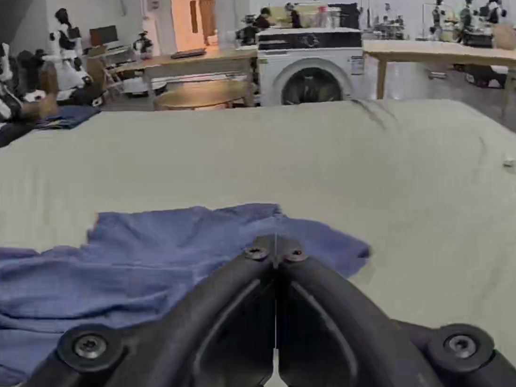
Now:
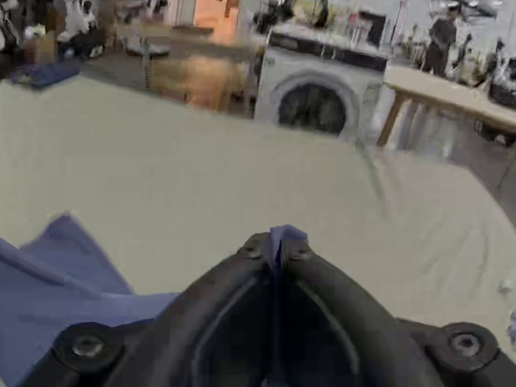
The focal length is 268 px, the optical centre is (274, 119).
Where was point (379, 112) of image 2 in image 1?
[369, 80]
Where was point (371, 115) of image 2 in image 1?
[363, 85]
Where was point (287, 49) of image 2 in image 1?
[275, 48]
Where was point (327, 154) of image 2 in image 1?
[331, 113]
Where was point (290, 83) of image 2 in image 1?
[286, 75]
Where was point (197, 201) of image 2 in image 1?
[240, 159]
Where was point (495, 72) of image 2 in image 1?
[470, 24]
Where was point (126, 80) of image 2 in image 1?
hidden
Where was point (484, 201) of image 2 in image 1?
[474, 117]
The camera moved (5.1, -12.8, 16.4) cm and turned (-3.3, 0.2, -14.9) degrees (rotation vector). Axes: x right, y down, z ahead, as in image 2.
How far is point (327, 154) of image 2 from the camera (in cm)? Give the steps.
Same point in image 1: (331, 113)
Lens distortion: small
Without the rotation = (331, 113) rotated by (3.3, -0.2, 14.9) degrees = (332, 112)
Parallax in y = 112 - 154 = -42 px
Pixels from centre = 112 - 119 = -7 px
Depth = (focal length * move down - pixels from centre * move ahead) / parallax = (268 * (-12.8) - (-7) * 16.4) / (-42) = (-3430.4 - (-114.8)) / (-42) = -3315.6 / (-42) = 78.9 cm
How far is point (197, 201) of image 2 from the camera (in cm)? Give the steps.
Same point in image 1: (240, 159)
Lens distortion: too large to triangulate
Depth ~ 51.4 cm
